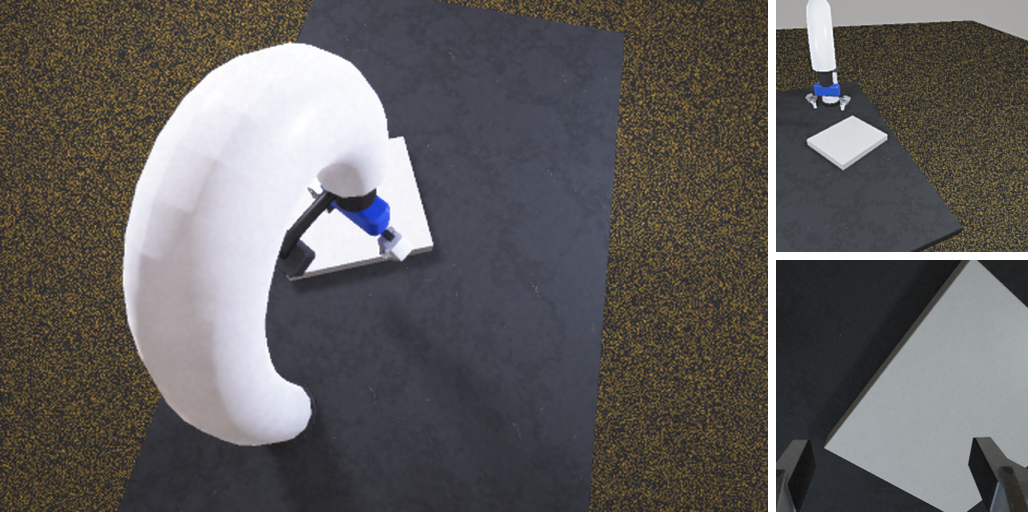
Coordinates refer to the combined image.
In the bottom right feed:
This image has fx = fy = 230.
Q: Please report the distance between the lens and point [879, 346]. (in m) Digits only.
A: 0.234
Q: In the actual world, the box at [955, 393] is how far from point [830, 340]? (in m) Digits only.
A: 0.137
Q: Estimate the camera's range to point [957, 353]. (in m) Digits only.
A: 0.214
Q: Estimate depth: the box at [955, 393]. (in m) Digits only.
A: 0.232
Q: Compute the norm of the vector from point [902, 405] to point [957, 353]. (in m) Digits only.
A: 0.073
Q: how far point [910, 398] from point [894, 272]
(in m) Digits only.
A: 0.118
